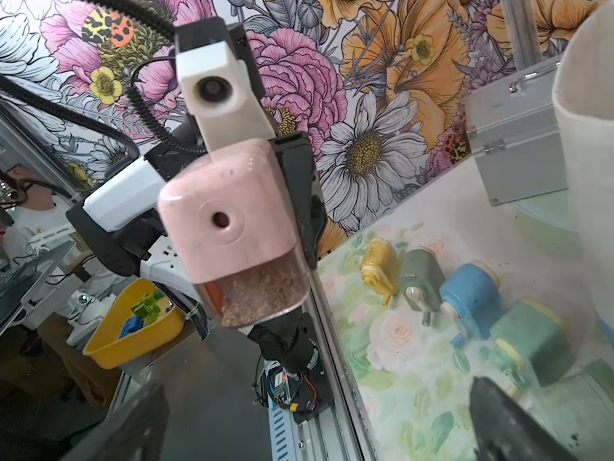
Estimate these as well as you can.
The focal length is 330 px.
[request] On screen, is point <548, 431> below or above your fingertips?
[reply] Below
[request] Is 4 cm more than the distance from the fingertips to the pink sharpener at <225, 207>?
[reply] No
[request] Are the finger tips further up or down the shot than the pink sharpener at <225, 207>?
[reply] Down
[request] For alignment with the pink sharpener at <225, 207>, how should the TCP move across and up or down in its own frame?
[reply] Left by 4.2 cm, then up by 2.0 cm
